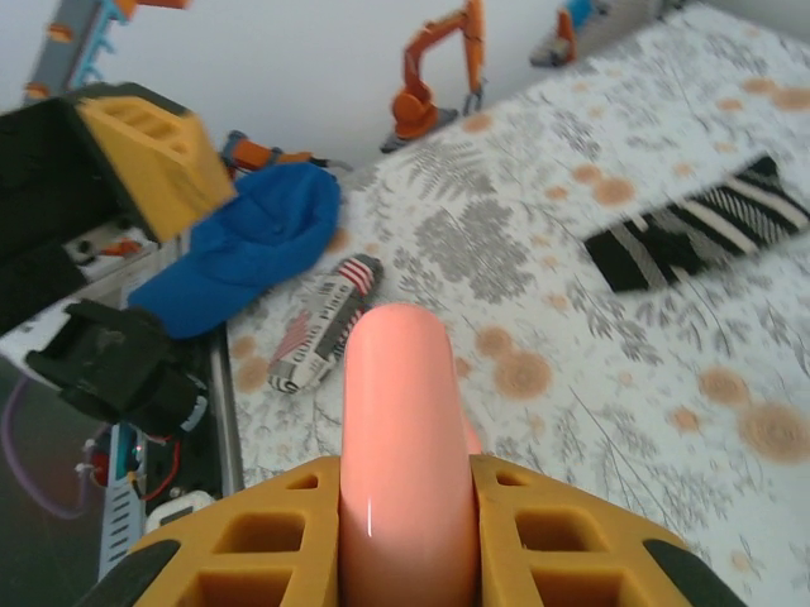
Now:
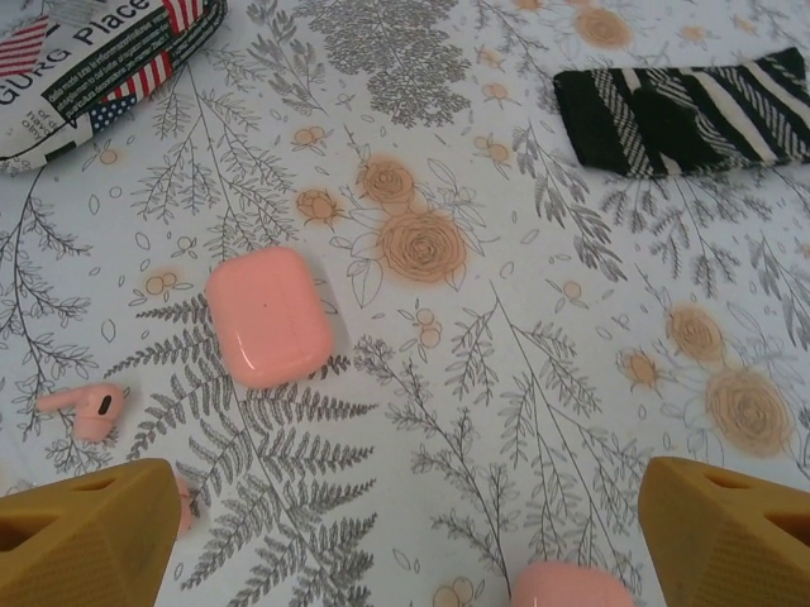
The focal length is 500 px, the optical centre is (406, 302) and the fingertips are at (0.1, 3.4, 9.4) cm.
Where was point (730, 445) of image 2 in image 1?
[766, 459]
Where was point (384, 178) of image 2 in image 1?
[491, 340]
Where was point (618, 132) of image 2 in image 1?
[636, 262]
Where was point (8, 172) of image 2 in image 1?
[305, 392]
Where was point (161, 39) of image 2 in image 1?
[357, 302]
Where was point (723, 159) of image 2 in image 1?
[711, 263]
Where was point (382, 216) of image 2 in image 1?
[495, 364]
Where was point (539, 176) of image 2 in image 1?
[588, 309]
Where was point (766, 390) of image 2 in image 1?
[789, 414]
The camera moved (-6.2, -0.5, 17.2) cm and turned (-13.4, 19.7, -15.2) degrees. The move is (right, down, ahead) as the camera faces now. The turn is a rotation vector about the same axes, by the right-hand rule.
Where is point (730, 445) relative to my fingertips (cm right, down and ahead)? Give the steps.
In image 1: (766, 459)
Lens distortion: small
Corrected for the turn = (766, 459) rotated by (13.4, -19.7, 15.2) degrees = (512, 375)
Parallax in x = 512 - 730 = -218 px
Pixels from centre = 512 - 406 = 106 px
Depth = (focal length * move right - pixels from centre * move ahead) / parallax = (500 * (-6.2) - 106 * 17.2) / (-218) = (-3100 - 1823.2) / (-218) = -4923.2 / (-218) = 22.6 cm
Right of the camera ≈ 14.8 cm
Down from the camera ≈ 6.6 cm
From the fingertips = (right, down, depth) - fingertips = (14.8, 6.6, 22.6) - (0.1, 3.4, 9.4) = (14.7, 3.2, 13.2) cm
Between the fingers? no
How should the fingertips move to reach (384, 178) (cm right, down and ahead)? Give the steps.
In image 1: (491, 340)
Lens distortion: small
Corrected for the turn = (491, 340) rotated by (13.4, -19.7, 15.2) degrees = (321, 221)
Parallax in x = 321 - 384 = -63 px
Pixels from centre = 321 - 406 = -85 px
Depth = (focal length * move right - pixels from centre * move ahead) / parallax = (500 * (-6.2) - (-85) * 17.2) / (-63) = (-3100 - (-1462)) / (-63) = -1638 / (-63) = 26.0 cm
Right of the camera = (x - centre x) * depth / focal length = (384 - 406) * 26.0 / 500 = -1.1 cm
Down from the camera = (y - centre y) * depth / focal length = (178 - 302) * 26.0 / 500 = -6.4 cm
From the fingertips = (right, down, depth) - fingertips = (-1.1, -6.4, 26.0) - (0.1, 3.4, 9.4) = (-1.2, -9.8, 16.6) cm
Between the fingers? no
